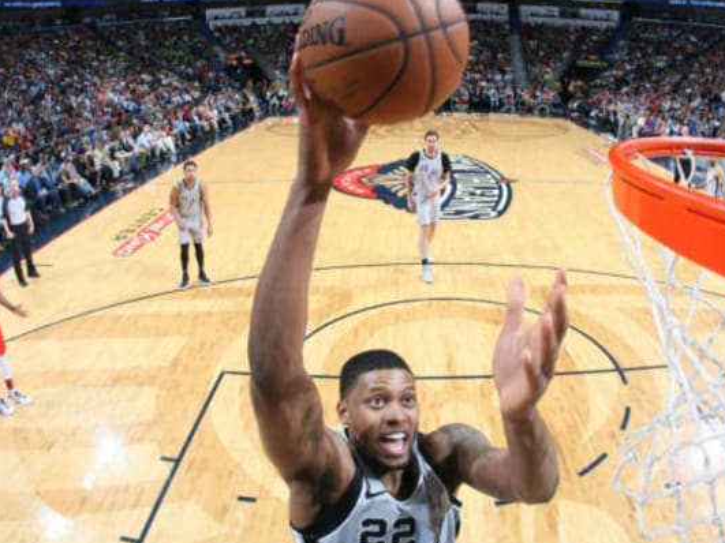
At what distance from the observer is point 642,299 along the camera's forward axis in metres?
7.08

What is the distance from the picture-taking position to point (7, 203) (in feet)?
25.0

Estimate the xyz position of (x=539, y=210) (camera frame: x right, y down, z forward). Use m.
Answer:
(3.01, -1.03, 10.47)

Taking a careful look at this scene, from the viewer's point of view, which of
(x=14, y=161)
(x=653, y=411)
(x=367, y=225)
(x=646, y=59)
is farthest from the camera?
(x=646, y=59)

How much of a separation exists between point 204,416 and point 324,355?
1251mm

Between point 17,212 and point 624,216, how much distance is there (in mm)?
7244

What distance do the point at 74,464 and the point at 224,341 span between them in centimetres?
194

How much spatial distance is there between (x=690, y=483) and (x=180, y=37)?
30.6 m

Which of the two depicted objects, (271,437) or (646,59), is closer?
(271,437)

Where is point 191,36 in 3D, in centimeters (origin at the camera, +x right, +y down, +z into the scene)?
(-784, -1087, 2950)

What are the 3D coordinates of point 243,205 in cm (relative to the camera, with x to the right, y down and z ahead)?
(-205, -115, 1106)

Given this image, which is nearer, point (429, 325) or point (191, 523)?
point (191, 523)

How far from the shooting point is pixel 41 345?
6414 millimetres

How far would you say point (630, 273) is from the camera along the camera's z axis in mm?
7770

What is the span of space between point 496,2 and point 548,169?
20.4 m

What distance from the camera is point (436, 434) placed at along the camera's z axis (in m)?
1.78

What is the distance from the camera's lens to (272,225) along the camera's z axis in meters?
9.90

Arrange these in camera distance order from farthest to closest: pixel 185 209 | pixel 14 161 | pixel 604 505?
pixel 14 161
pixel 185 209
pixel 604 505

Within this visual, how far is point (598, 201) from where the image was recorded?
11.2 m

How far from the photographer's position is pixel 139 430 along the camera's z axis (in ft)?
16.5

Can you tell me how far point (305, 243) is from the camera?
1213mm

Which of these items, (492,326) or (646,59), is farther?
(646,59)

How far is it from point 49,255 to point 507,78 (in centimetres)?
2136
